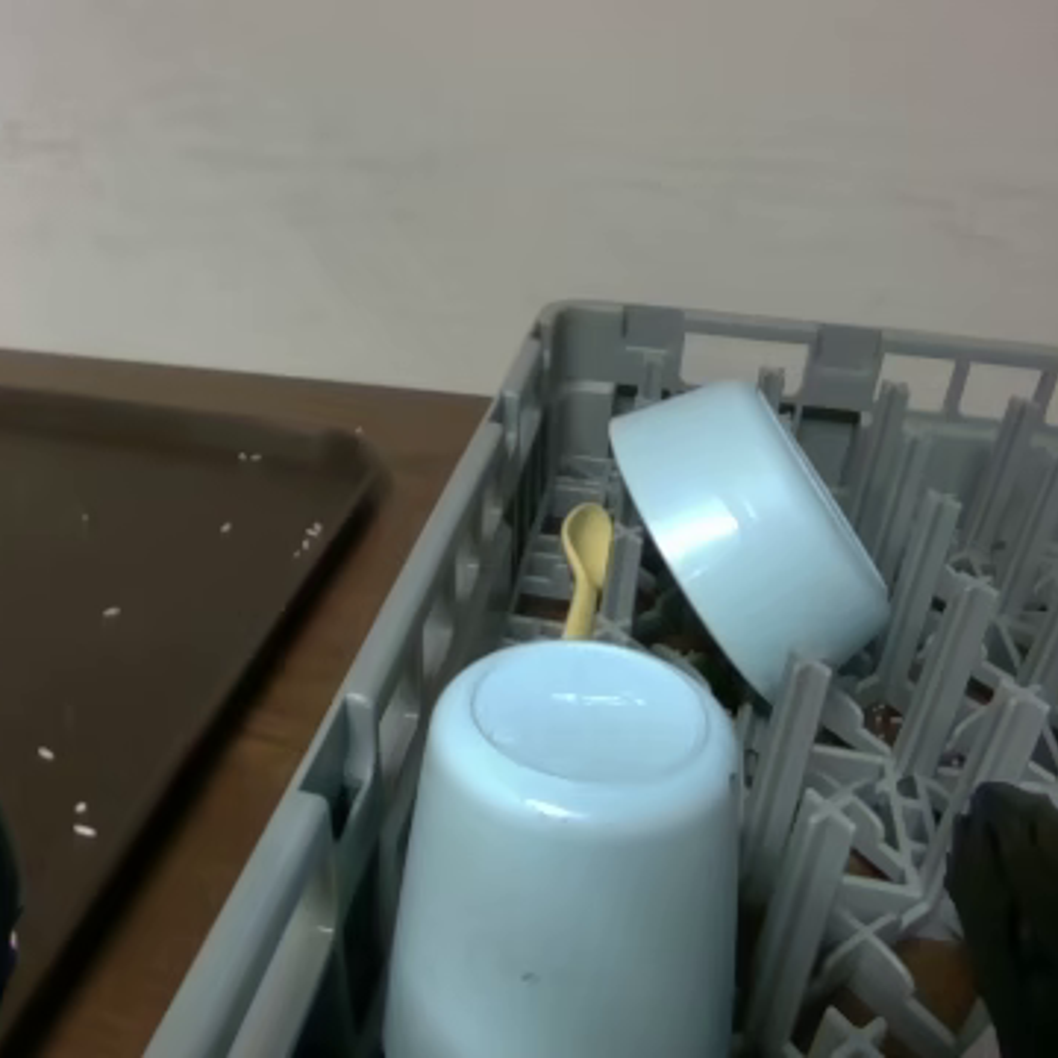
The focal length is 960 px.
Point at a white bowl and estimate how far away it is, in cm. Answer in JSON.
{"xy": [750, 530], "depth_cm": 28.5}
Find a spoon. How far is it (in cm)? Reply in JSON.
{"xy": [586, 524], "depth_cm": 41.8}
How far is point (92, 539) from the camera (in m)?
0.46
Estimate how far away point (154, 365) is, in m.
0.66
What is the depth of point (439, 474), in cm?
53.1
